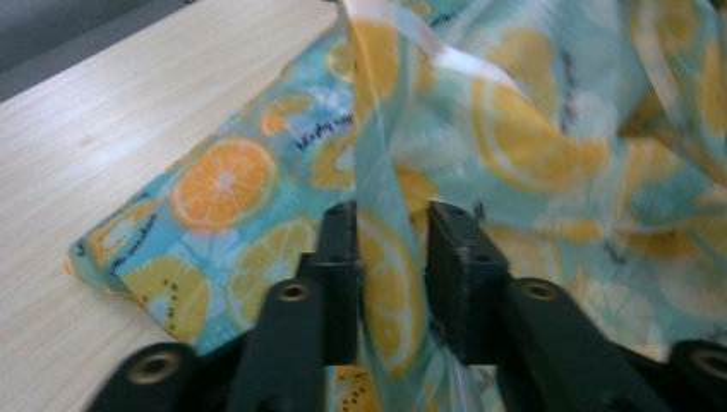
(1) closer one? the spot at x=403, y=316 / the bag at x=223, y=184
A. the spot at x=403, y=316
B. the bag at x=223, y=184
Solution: A.
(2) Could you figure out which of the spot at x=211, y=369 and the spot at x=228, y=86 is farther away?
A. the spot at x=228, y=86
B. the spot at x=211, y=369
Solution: A.
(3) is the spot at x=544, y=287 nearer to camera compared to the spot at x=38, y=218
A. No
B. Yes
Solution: B.
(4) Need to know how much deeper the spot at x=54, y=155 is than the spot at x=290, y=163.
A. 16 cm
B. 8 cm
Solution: B.
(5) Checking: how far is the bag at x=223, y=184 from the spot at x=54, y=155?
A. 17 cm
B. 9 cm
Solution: A.
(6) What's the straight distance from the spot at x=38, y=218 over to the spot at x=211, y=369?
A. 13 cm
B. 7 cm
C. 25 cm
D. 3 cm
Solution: C.
